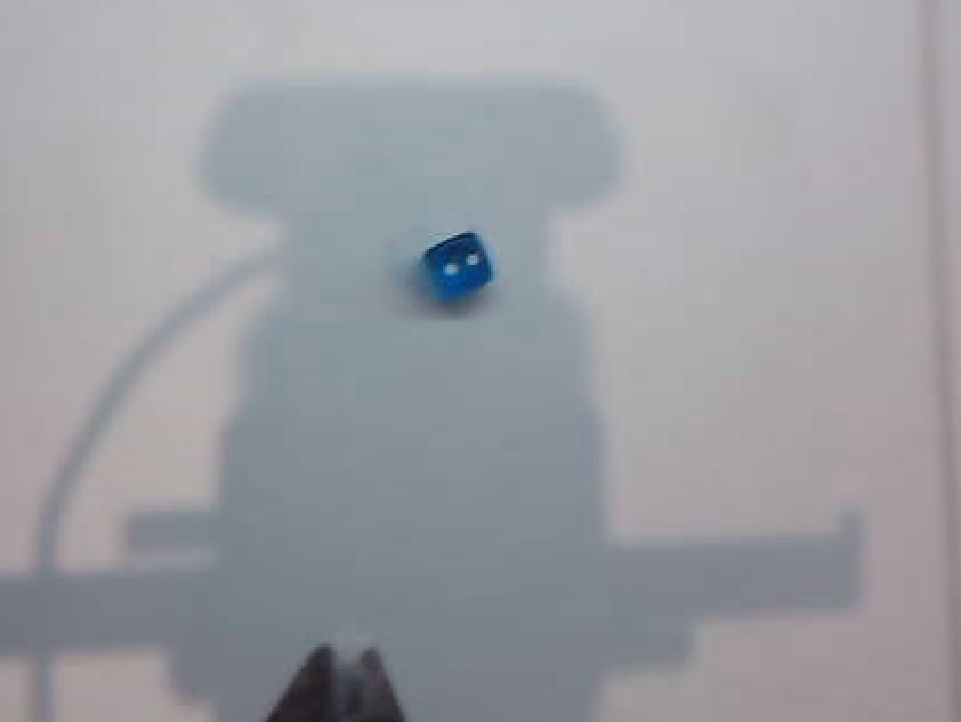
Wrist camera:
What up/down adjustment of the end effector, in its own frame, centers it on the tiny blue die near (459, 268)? down 1.3 in
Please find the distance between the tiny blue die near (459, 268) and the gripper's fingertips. 4.7 in
